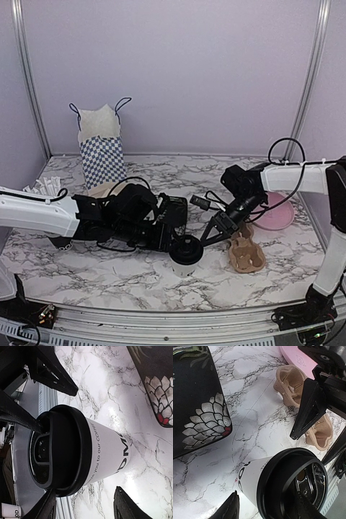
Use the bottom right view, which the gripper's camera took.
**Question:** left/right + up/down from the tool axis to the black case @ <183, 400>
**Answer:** Jog 12.8 centimeters to the left and 7.1 centimeters up.

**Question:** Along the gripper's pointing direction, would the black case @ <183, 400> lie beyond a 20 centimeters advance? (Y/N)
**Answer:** N

